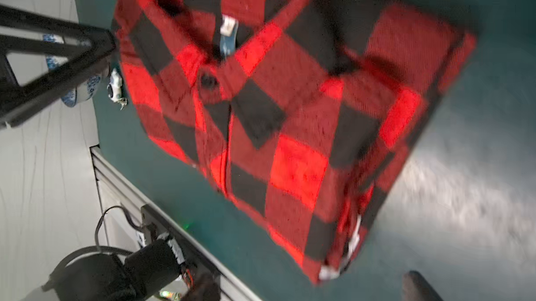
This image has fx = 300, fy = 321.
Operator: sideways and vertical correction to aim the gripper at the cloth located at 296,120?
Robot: left by 0.0 cm, then up by 0.3 cm
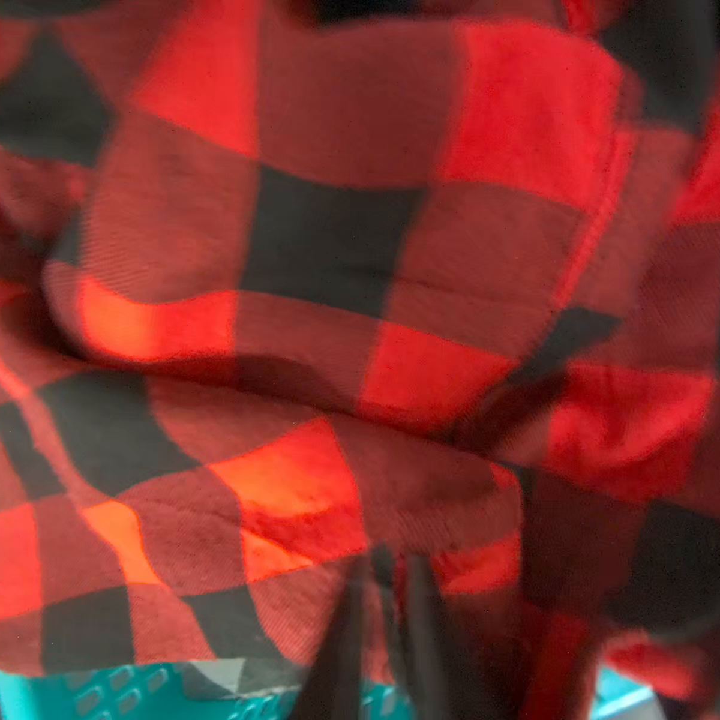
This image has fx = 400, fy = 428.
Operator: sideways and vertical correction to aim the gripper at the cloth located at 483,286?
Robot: right by 2.7 cm, then up by 5.6 cm
